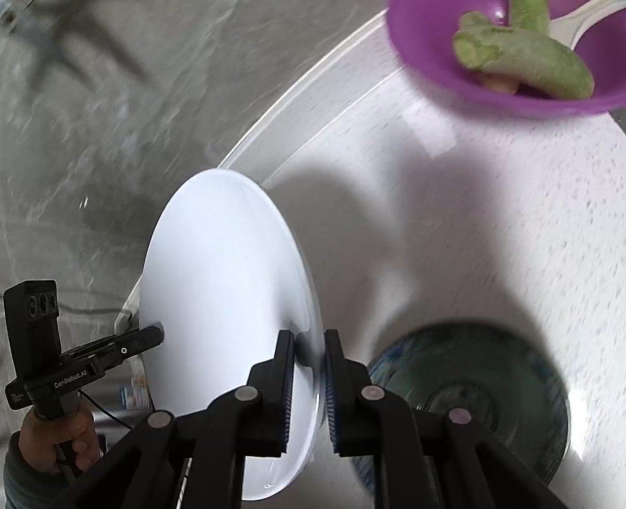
what's the real distance the spot at pixel (352, 402) to the spot at pixel (179, 109)
Report lengths in centimetres. Answer: 28.3
Could you figure out which of the spot at pixel (352, 402) and the spot at pixel (336, 508) is farther away? Answer: spot at pixel (336, 508)
How far is the spot at pixel (326, 277) from where the picture was taken, in centimetres? Answer: 23.6
Which is the more distant of the spot at pixel (179, 109) and the spot at pixel (353, 410)? Answer: spot at pixel (179, 109)
does the spot at pixel (124, 178) exceed 47 cm in distance from the camera
Return a boolean. Answer: False
How far off is the spot at pixel (245, 77) from whoever took this picture, in centimetres? Answer: 22.5
